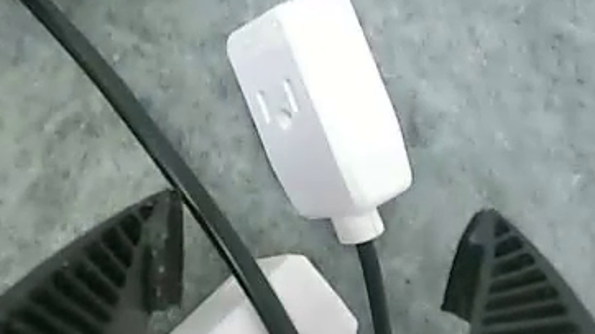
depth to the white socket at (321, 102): 0.159 metres
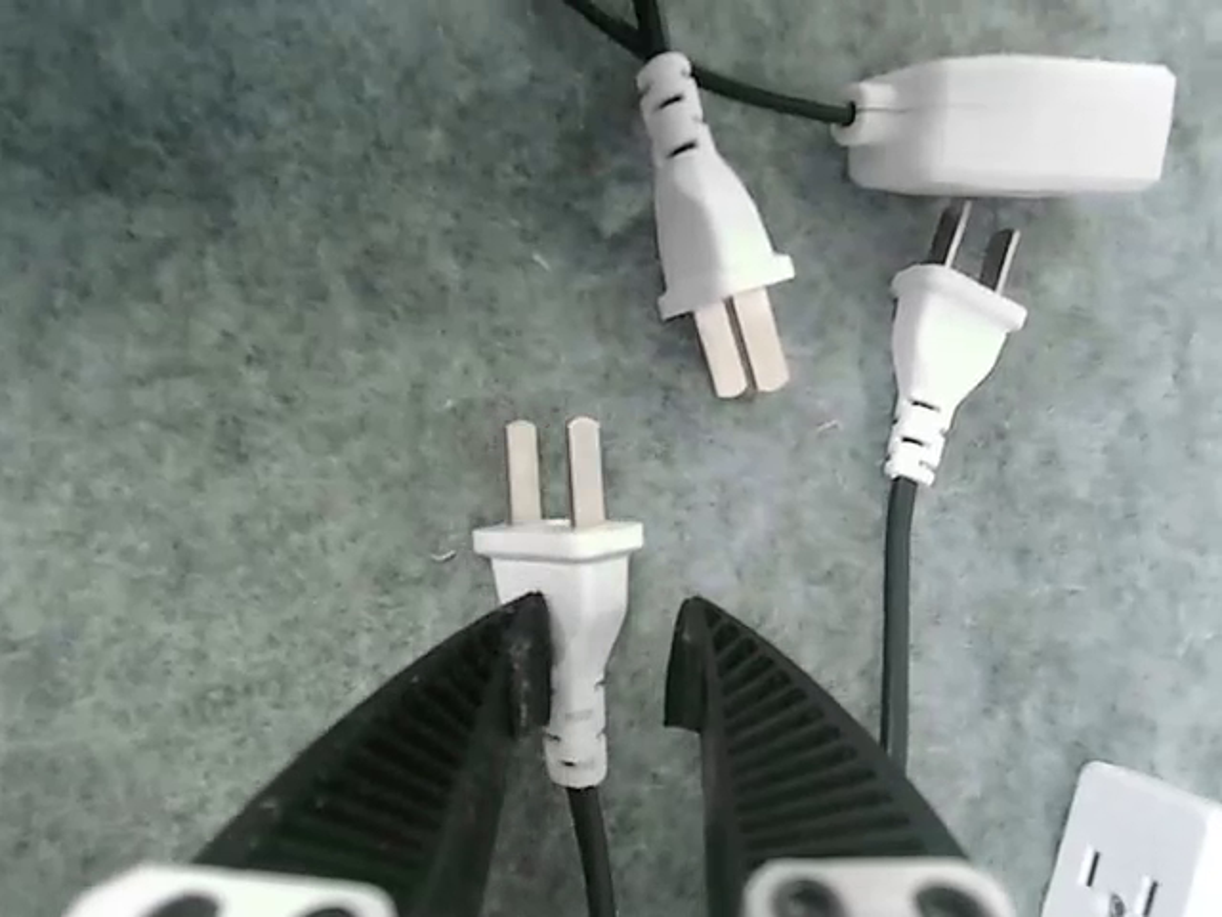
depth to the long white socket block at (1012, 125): 0.138 metres
